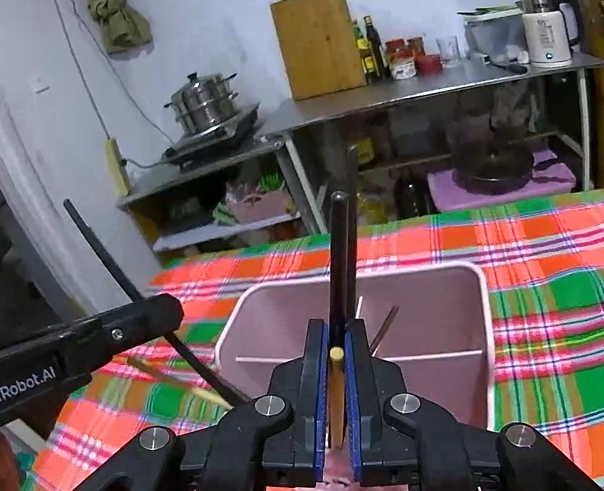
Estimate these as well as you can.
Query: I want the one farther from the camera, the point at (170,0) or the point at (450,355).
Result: point at (170,0)
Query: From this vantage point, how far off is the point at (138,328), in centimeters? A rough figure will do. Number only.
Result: 15
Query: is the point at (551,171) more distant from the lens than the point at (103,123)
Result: No
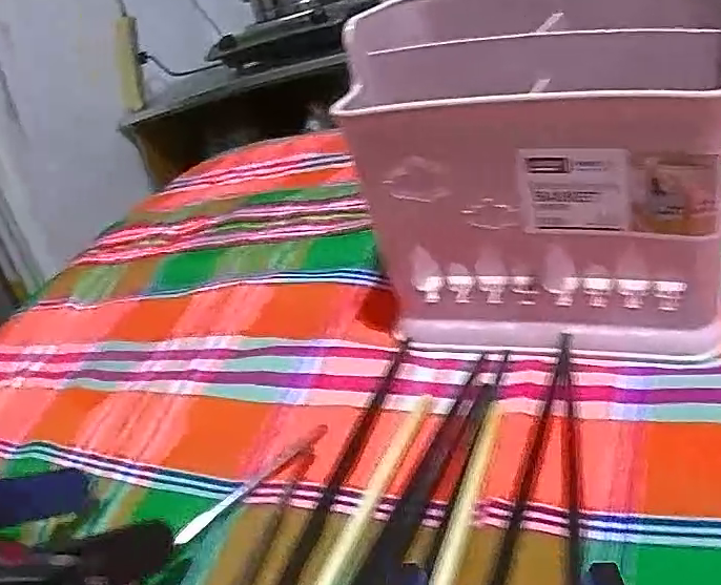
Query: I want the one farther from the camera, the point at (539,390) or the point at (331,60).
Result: point at (331,60)
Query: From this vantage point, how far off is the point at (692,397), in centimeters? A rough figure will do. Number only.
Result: 21
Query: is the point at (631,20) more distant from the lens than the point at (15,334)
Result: No
